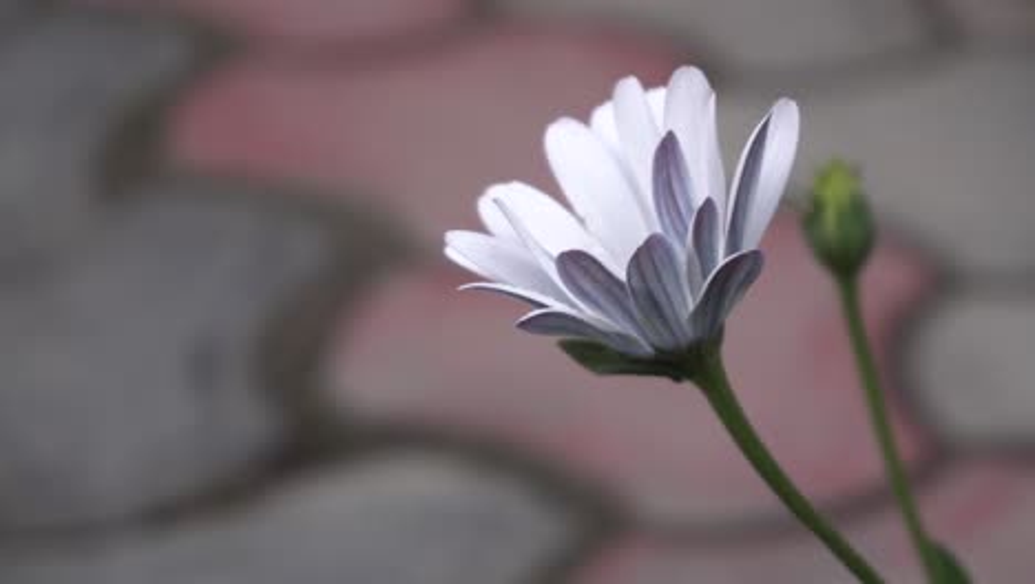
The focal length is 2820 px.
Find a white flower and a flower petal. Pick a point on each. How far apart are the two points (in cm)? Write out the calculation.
White flower: pixel (635, 222), depth ≈ 35.5 cm
Flower petal: pixel (761, 175), depth ≈ 34.3 cm
Difference across the image ≈ 1.6 cm
Depth difference = 35.5 - 34.3 = 1.2 cm
Distance = √(difference across the image² + depth difference²) = √(1.6² + 1.2²) = 2.0 cm
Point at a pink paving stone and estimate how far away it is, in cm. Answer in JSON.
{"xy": [635, 414], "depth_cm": 98.9}
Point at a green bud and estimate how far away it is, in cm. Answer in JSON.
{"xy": [839, 220], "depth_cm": 42.2}
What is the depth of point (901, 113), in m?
1.17
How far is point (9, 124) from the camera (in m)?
1.24
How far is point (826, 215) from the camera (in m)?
0.42
